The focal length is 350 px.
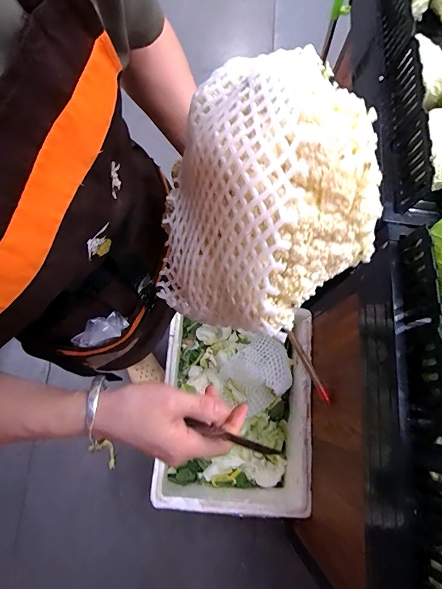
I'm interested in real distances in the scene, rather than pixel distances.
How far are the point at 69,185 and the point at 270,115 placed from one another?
0.544ft

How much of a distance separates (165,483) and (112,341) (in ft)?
2.335

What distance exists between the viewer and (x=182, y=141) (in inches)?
17.44

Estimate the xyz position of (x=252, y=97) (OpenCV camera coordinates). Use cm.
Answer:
(2.7, -16.5, 29.2)

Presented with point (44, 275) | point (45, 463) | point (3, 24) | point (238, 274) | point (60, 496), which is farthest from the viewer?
point (45, 463)

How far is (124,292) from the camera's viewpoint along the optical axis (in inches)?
18.17

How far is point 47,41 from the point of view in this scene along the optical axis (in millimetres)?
204

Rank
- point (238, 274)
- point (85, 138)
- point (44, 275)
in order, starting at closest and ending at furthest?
1. point (85, 138)
2. point (44, 275)
3. point (238, 274)

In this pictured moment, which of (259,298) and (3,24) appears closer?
(3,24)

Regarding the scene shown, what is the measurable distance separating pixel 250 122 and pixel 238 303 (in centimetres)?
15.6

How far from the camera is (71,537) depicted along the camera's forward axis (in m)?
0.997

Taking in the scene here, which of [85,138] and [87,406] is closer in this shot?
[85,138]

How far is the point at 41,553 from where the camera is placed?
89.4 centimetres

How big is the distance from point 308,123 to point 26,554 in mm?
1115

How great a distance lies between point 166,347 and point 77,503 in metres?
0.614

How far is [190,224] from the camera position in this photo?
362 mm

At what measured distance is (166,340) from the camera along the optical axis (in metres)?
1.065

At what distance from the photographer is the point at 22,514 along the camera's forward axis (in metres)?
0.983

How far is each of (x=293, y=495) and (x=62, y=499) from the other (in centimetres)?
73.3

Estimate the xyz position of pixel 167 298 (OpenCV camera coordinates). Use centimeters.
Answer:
(-6.3, 0.5, 40.8)

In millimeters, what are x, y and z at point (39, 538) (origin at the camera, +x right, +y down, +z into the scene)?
(-485, 653, 932)

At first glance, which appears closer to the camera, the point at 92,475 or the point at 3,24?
the point at 3,24

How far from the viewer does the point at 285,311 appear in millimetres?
312
